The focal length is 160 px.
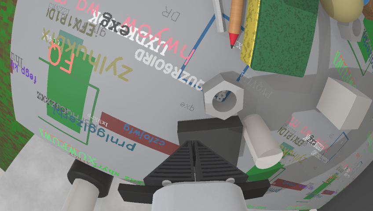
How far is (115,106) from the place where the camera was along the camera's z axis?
0.179 meters

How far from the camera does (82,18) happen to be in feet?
0.413

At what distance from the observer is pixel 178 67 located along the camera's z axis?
6.21 inches

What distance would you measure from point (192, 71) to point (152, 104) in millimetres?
58

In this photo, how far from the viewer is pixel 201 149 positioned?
118 mm

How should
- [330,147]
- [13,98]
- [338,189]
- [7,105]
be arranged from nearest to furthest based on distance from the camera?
1. [13,98]
2. [330,147]
3. [338,189]
4. [7,105]

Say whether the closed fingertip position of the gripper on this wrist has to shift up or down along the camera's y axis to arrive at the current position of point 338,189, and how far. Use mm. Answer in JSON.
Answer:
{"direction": "down", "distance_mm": 315}

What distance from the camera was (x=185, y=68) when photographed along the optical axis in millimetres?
159

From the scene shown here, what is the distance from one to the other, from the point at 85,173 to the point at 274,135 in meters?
0.311

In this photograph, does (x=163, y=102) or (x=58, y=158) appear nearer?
(x=163, y=102)

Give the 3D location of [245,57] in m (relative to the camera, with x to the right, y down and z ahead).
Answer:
(0.054, -0.043, 0.137)

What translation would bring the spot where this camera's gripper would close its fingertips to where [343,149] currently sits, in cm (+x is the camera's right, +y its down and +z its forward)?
(37.1, 7.2, 12.0)

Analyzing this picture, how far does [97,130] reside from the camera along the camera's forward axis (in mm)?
198

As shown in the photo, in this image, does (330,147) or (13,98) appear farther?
(330,147)

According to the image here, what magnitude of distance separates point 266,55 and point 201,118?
10.2cm

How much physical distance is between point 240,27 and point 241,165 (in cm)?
20.2

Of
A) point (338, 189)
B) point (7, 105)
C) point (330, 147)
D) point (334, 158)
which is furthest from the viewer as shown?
point (7, 105)

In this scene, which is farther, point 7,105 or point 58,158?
point 7,105

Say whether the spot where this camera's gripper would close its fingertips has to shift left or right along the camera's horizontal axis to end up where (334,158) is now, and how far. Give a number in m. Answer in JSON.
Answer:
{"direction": "right", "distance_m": 0.346}

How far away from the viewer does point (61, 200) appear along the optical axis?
0.227 m

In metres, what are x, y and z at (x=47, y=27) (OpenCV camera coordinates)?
(-0.160, -0.090, 0.124)

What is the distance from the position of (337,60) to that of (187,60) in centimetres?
20.4

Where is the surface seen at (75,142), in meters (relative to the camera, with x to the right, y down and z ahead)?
(-0.175, 0.058, 0.211)

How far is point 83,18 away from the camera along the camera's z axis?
0.413 ft

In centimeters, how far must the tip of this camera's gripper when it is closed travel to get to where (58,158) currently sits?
36.7

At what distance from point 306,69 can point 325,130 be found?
14.3 cm

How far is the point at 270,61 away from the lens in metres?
0.120
